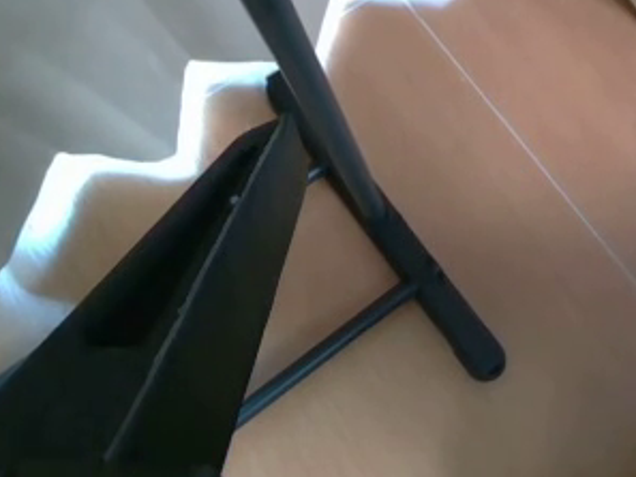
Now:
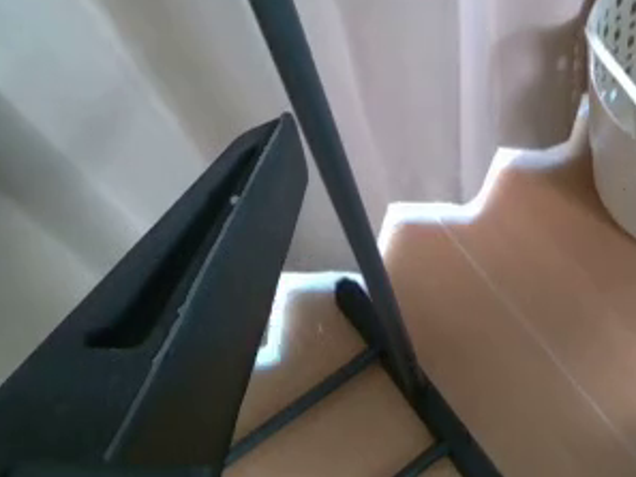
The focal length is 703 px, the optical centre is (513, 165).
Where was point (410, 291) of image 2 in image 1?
[366, 92]
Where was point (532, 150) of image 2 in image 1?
out of view
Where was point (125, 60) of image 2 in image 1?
out of view
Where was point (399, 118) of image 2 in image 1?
out of view
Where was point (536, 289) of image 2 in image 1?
[531, 94]
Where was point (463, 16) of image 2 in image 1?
out of view
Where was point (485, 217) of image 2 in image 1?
out of view
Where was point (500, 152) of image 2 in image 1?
out of view
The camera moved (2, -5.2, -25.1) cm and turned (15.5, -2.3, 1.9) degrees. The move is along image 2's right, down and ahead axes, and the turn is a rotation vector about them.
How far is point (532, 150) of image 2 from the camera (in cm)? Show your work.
Match in image 1: out of view, so can't triangulate
Estimated depth ≈ 121.8 cm
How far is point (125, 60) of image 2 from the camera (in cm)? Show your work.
Match in image 1: out of view, so can't triangulate
Estimated depth ≈ 63.6 cm
